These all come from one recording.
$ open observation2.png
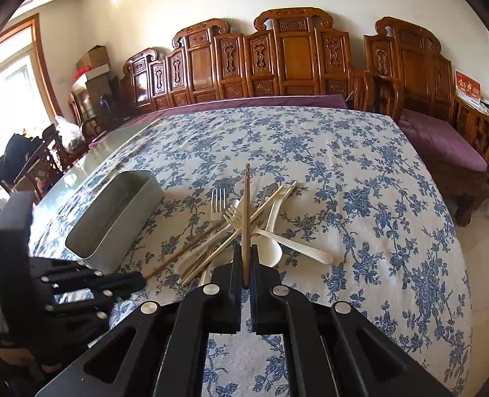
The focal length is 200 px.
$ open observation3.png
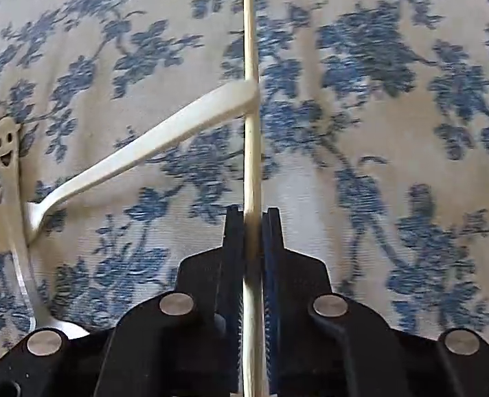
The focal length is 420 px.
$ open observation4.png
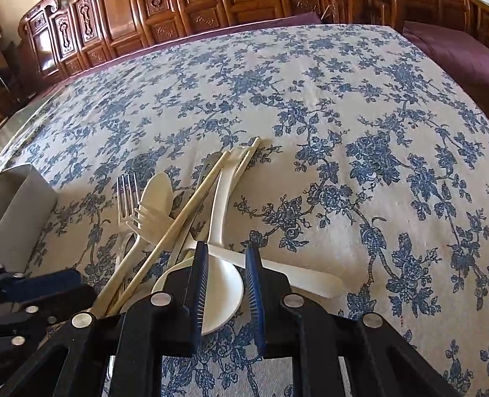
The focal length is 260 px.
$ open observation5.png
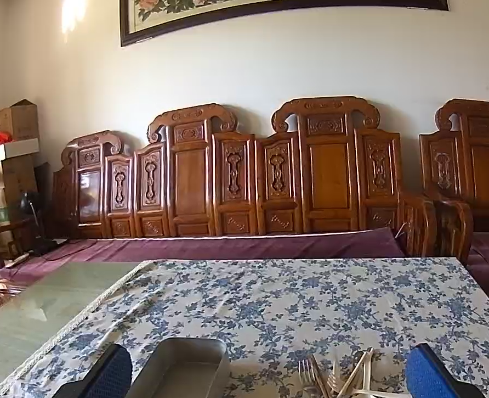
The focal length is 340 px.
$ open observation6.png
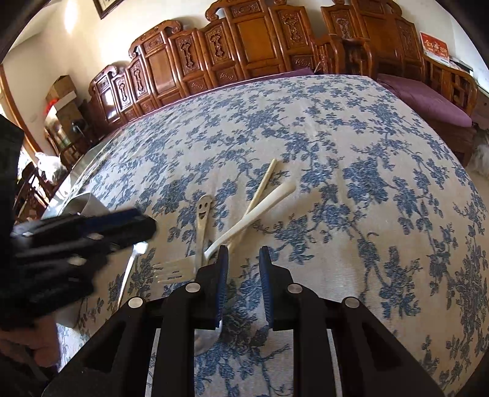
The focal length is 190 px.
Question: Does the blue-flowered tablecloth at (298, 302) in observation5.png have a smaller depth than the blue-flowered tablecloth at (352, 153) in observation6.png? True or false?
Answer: false

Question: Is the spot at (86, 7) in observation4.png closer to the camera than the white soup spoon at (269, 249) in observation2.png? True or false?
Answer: false

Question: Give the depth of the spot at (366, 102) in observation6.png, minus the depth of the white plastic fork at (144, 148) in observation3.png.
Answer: 11.3 centimeters

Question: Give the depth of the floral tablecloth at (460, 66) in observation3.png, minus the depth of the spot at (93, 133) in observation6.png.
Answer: -121.5 centimeters

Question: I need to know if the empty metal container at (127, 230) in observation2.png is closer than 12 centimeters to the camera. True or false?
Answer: false

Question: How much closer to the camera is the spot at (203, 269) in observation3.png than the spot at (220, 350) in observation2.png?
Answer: 6.5 centimeters

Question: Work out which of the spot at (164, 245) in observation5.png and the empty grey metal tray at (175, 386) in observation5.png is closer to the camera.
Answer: the empty grey metal tray at (175, 386) in observation5.png

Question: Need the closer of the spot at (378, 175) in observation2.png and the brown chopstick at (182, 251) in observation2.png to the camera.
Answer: the brown chopstick at (182, 251) in observation2.png

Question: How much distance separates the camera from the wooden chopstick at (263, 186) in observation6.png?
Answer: approx. 19.3 centimeters

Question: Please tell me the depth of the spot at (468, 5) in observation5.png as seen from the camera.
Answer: approx. 127.9 centimeters

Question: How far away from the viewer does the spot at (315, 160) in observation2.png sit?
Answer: approx. 37.4 centimeters

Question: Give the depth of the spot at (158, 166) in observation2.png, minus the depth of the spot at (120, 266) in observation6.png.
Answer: 28.6 centimeters

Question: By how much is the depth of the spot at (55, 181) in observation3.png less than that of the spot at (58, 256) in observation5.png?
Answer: 146.9 centimeters

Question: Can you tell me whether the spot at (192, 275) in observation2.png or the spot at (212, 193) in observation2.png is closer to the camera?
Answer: the spot at (192, 275) in observation2.png

